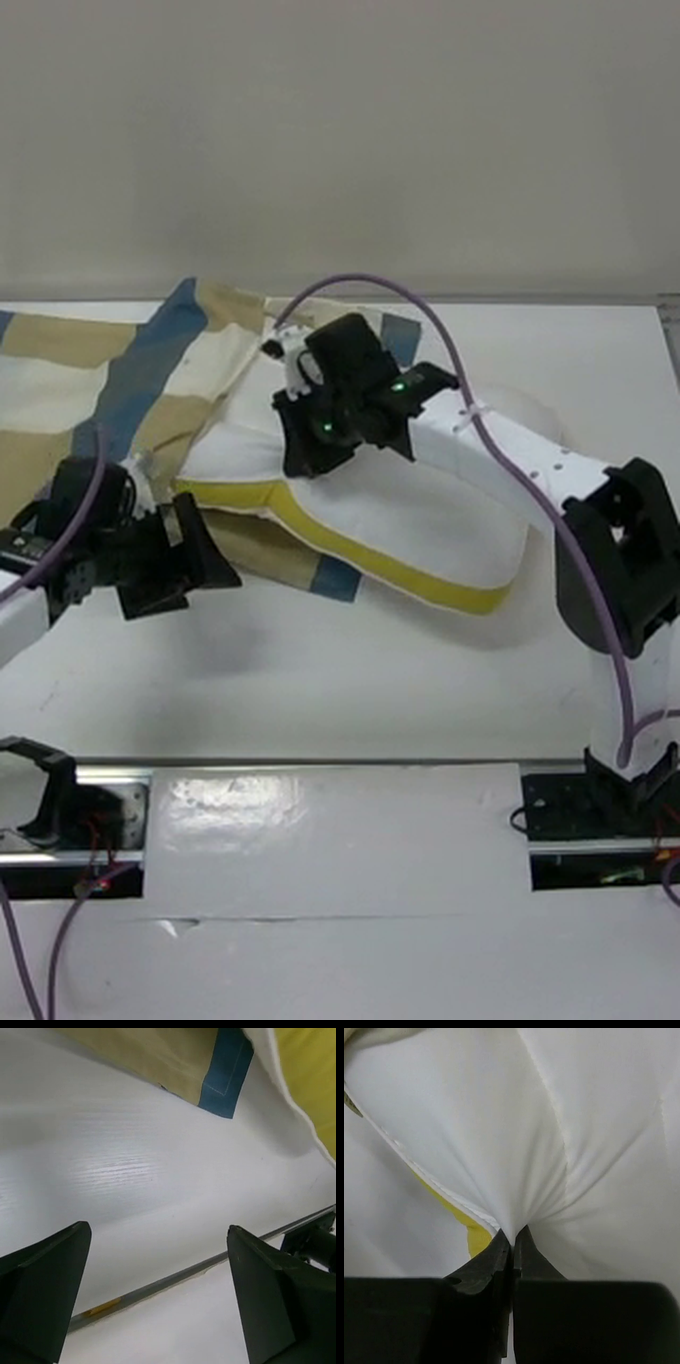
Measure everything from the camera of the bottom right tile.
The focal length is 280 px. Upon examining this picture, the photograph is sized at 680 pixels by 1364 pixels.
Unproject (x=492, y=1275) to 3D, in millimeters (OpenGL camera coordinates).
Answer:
(-5, -23, -80)

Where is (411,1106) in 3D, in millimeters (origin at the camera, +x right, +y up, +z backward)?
(-77, 68, -213)

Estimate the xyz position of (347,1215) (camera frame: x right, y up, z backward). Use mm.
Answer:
(-209, -25, -357)

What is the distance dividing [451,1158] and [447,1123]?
2.8 cm

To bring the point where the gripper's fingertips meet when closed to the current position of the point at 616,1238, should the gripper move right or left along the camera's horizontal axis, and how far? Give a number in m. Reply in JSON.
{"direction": "right", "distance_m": 0.088}

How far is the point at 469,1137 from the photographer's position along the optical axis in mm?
196

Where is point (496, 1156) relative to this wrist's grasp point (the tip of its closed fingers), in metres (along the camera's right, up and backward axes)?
(-0.013, 0.045, -0.041)

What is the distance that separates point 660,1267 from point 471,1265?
0.672 feet

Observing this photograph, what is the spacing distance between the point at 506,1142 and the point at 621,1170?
0.330 ft

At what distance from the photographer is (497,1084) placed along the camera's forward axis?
0.716 feet

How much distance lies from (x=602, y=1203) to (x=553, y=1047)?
0.14 meters

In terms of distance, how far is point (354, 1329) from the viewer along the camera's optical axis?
3.1 cm

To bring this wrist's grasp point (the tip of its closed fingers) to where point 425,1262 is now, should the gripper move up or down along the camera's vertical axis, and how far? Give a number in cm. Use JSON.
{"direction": "down", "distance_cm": 5.9}

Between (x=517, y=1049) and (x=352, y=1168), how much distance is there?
9.64 inches

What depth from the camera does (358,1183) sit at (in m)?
0.34

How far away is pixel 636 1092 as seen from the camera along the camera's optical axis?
8.74 inches

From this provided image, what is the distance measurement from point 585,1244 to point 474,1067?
6.83 inches

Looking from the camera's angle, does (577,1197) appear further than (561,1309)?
Yes

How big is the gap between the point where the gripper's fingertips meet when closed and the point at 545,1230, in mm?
87

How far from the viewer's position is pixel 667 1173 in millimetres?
224

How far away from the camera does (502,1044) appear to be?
0.748ft

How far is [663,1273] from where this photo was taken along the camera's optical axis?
0.23 metres

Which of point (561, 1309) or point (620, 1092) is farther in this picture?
point (620, 1092)

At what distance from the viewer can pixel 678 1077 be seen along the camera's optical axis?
21.4 cm

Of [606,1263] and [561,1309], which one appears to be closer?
[561,1309]
